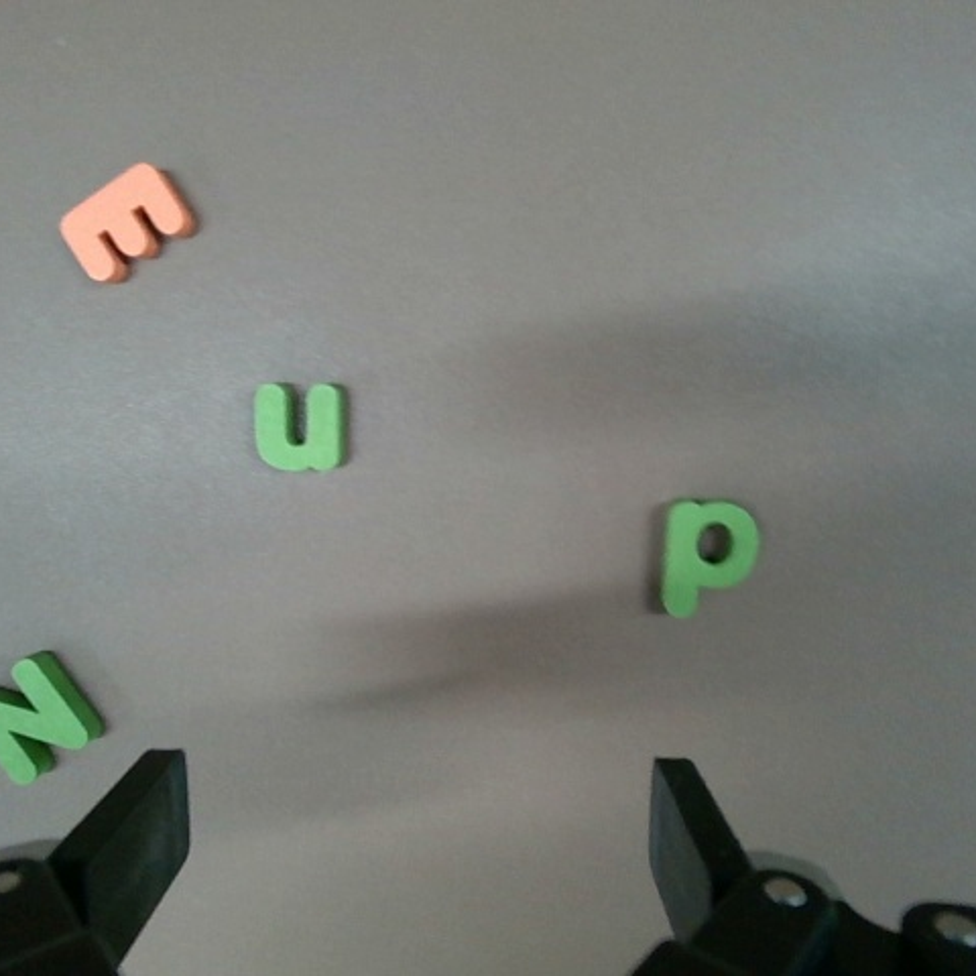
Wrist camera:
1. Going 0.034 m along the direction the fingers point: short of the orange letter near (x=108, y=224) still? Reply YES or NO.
YES.
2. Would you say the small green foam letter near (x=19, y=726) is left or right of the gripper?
left
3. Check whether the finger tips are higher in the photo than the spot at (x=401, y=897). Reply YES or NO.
YES.
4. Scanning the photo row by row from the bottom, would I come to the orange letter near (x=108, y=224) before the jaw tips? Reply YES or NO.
NO.
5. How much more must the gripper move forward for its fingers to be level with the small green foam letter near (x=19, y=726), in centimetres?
6.8
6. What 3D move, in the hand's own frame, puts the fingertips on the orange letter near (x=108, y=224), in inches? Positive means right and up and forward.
-3.5, 5.2, 2.4
